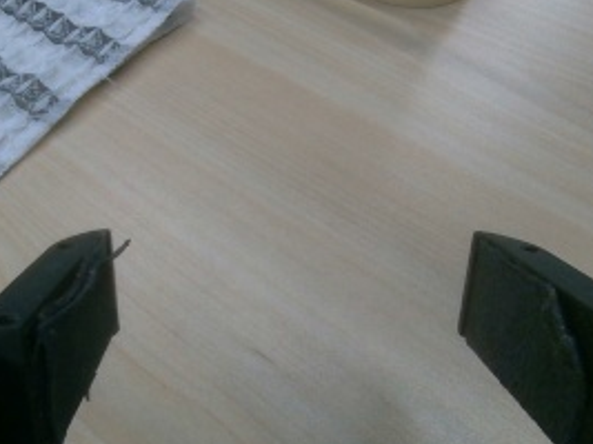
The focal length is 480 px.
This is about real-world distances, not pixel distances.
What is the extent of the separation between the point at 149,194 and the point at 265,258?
4.5 centimetres

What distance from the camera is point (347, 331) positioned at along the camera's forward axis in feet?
0.446

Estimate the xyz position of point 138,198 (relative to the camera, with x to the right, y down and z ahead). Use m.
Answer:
(-0.052, -0.008, 0.154)

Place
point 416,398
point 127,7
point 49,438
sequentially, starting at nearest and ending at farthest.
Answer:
point 49,438
point 416,398
point 127,7

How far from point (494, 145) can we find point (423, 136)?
2.4 centimetres

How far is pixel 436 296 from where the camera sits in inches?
5.66

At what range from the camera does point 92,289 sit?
7.7cm

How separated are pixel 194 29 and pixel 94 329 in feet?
0.518

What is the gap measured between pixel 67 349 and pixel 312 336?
77 millimetres

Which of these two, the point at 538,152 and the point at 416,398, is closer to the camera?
the point at 416,398

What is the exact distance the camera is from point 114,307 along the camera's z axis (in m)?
0.089

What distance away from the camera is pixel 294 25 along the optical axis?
20.6 centimetres

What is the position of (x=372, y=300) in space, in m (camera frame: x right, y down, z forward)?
(0.021, 0.023, 0.141)

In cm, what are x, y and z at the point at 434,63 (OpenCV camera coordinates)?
(5.4, -6.3, 19.8)

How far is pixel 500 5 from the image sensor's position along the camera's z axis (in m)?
0.221

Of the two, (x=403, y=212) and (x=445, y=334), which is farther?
(x=403, y=212)

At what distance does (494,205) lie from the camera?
0.162m

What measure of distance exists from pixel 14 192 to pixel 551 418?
157 millimetres

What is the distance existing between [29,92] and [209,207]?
0.283 feet

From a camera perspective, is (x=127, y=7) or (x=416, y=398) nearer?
(x=416, y=398)

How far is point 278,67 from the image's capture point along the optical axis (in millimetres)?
191

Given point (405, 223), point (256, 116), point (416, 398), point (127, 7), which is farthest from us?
point (127, 7)

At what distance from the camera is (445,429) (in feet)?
0.408
